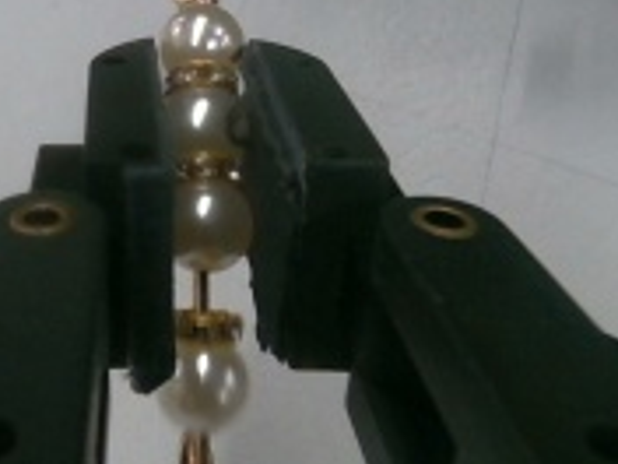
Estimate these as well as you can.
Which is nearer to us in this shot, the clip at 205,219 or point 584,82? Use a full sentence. Out of the clip at 205,219 and point 584,82, closest to the camera is the clip at 205,219.
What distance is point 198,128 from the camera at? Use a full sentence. The camera depth at point 198,128 is 10.7 centimetres.
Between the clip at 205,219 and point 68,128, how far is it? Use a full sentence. The distance of point 68,128 from the clip at 205,219 is about 13.8 centimetres.
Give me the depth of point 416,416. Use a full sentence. Along the camera's viewing axis, point 416,416 is 8.5 centimetres out.
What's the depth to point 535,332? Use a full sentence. Looking through the camera, point 535,332 is about 7.0 centimetres away.
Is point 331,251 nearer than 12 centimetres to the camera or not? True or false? True
